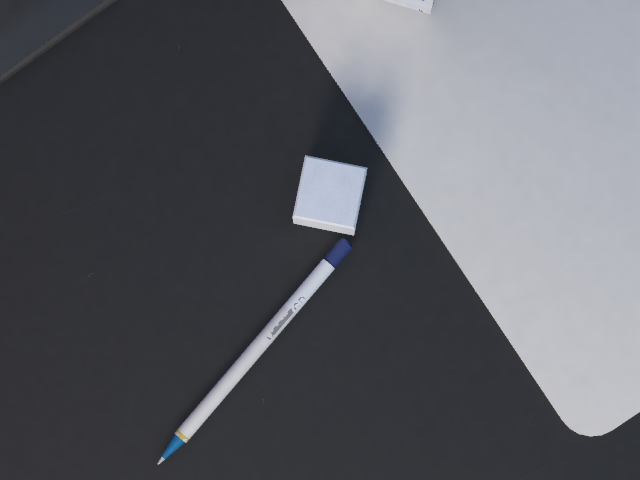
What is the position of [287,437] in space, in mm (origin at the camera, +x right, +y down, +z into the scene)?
(-15, 90, 884)

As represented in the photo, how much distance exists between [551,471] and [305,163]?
0.587 feet

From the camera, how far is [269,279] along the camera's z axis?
89.1 cm

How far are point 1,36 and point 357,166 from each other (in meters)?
0.176

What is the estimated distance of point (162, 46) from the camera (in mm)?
902

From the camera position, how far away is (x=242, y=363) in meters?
0.880

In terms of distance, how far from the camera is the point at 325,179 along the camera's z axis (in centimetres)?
86.7

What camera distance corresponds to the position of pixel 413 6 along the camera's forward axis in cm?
89.4

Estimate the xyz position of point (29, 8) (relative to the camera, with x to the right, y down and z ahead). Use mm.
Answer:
(-134, -107, 895)

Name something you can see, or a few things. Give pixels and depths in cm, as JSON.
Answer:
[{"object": "cube", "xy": [329, 195], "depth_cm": 86.6}]

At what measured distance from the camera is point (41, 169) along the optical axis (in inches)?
35.28

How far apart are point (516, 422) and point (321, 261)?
115 millimetres

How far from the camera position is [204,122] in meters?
0.898

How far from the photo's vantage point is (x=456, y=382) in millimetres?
886
